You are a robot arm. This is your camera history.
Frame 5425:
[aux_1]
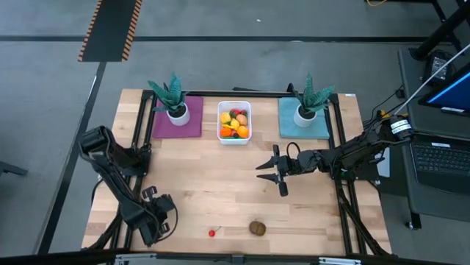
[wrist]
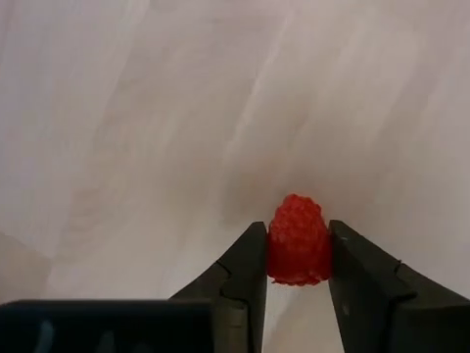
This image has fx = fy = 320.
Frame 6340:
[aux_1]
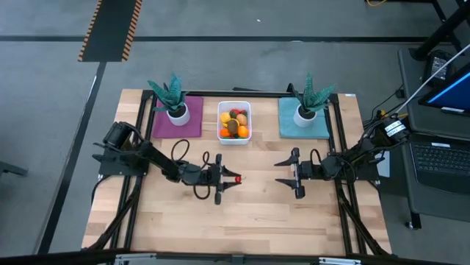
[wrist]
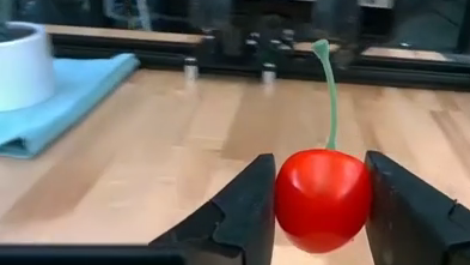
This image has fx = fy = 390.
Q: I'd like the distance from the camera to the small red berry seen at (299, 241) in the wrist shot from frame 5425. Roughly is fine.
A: 4 in.
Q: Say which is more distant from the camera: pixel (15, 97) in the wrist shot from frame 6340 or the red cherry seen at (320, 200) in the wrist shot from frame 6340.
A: Pixel (15, 97) in the wrist shot from frame 6340.
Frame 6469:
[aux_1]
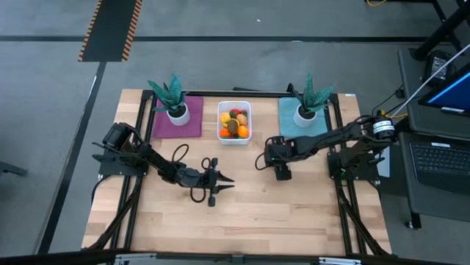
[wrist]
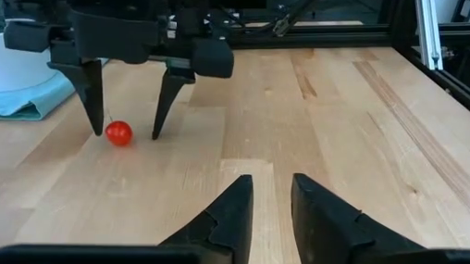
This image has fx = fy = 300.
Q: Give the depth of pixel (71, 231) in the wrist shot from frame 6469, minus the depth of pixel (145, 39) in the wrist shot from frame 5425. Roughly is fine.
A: 4 in.
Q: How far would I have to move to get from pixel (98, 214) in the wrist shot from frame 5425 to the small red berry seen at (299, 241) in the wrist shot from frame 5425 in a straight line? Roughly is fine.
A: 3 in.
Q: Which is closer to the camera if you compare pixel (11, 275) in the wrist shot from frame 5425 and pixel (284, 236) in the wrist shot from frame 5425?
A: Pixel (284, 236) in the wrist shot from frame 5425.
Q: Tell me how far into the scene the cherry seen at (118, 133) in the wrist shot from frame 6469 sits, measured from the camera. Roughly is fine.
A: 11 in.
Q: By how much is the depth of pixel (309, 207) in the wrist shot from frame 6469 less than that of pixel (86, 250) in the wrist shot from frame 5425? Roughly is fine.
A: 2 in.
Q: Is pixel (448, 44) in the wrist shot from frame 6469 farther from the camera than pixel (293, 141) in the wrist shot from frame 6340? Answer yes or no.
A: Yes.
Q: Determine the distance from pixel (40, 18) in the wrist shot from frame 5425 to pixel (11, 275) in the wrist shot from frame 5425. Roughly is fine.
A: 4 in.
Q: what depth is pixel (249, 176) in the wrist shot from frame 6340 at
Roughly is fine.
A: 4 in.
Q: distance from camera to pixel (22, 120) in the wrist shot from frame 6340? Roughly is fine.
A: 16 in.
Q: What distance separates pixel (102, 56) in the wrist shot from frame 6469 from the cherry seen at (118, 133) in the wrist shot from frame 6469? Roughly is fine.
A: 4 in.
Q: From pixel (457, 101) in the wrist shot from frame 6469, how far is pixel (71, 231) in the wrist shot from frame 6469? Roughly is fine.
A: 17 in.
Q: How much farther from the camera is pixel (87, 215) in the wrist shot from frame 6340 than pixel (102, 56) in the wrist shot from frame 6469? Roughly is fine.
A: 3 in.
